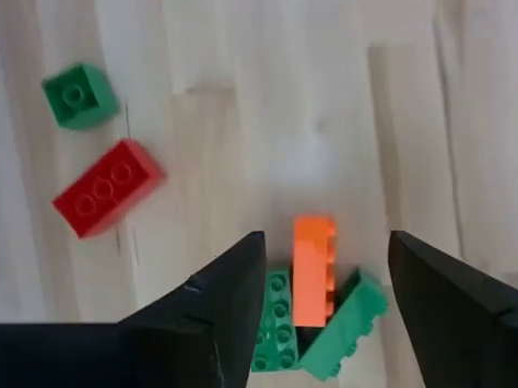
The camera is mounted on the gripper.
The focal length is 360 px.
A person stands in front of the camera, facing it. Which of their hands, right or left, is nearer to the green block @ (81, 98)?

right

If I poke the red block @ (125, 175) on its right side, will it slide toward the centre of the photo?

no

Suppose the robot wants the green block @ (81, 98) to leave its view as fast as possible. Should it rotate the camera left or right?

right

